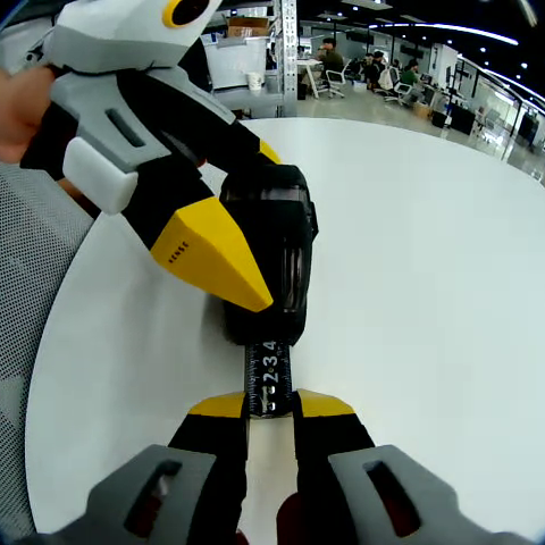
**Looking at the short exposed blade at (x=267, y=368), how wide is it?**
0.022m

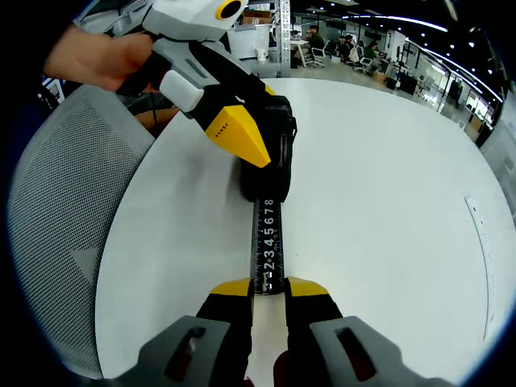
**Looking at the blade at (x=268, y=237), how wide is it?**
0.022m

